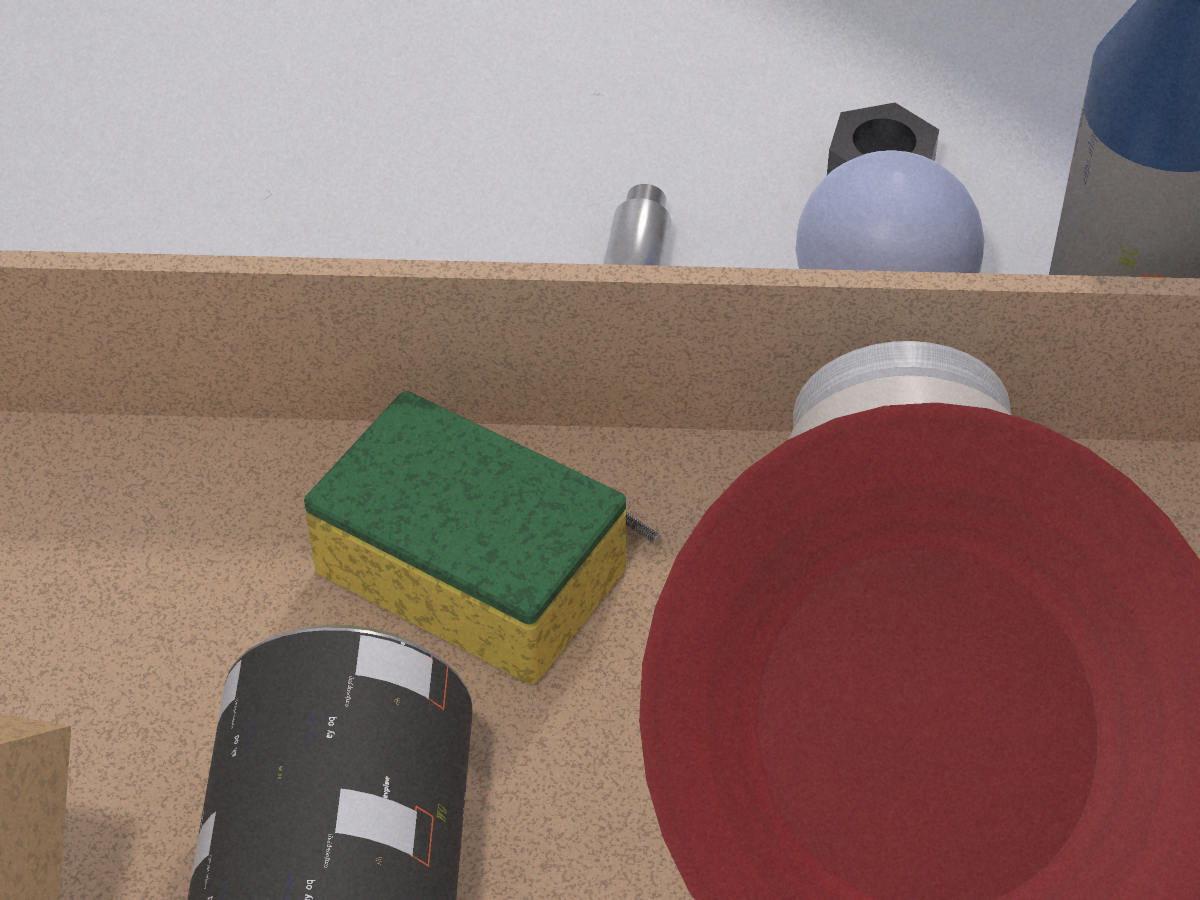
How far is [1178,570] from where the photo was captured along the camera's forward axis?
0.669 metres

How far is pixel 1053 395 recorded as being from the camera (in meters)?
0.792

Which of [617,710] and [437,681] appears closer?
[437,681]

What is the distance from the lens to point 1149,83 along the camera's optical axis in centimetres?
73.2

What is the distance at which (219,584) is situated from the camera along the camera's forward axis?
2.520ft

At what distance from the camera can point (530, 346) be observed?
2.568 feet

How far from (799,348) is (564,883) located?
20.0cm

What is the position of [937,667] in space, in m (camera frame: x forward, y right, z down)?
(0.665, 0.097, 0.062)

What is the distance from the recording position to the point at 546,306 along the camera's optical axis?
30.23 inches

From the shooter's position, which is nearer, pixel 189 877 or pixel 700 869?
pixel 700 869

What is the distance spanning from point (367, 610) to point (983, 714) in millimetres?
211

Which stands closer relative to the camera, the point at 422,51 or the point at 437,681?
the point at 437,681

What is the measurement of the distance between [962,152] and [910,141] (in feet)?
0.095

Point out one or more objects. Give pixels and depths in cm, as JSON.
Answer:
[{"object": "plate", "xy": [928, 673], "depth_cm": 66.4}, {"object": "plug", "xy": [640, 229], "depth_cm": 85.0}]

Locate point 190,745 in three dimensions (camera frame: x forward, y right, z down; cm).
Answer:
(72.7, -12.8, 9.3)

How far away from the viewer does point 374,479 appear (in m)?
0.747

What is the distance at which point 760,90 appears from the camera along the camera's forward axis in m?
0.934

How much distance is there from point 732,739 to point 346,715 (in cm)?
10.7
